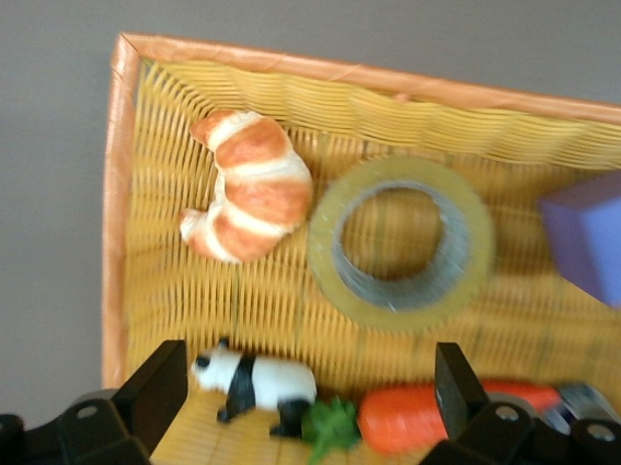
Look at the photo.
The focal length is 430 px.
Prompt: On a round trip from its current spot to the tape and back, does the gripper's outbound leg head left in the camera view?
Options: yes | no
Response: no

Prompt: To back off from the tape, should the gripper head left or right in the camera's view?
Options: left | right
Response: left

